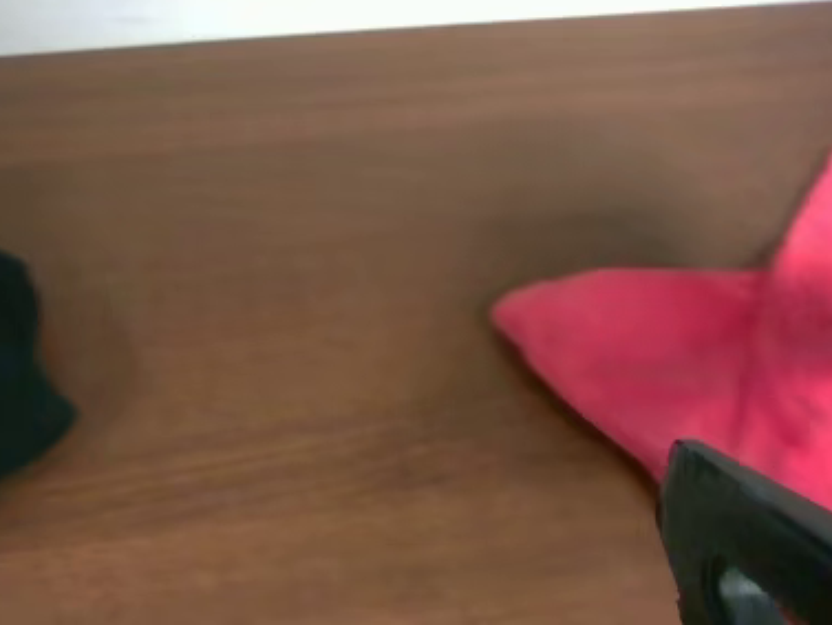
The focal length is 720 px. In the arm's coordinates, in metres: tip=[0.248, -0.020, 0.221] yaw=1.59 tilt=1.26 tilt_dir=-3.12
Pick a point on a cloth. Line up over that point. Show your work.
Cloth: pixel (813, 361)
Where the gripper would land: below the image
Gap right in the image ≈ 0.270 m
Gap up in the image ≈ 0.187 m
Image right, in the arm's axes = (cos(yaw), sin(yaw)) = (cos(1.59), sin(1.59)) = (-0.019, 1.000)
Image up, in the arm's axes = (-sin(yaw), cos(yaw)) = (-1.000, -0.019)
Move = gap right × image right + gap up × image up = 0.270 × (-0.019, 1.000) + 0.187 × (-1.000, -0.019) = (-0.192, 0.266) m
New position = tip + move = (0.248, -0.020) + (-0.192, 0.266) = (0.056, 0.246) m
Length of the move = √((-0.192)² + 0.266²) = 0.328 m
Lined up before the move (within 0.02 m)? 0.328 ≥ 0.02, so no
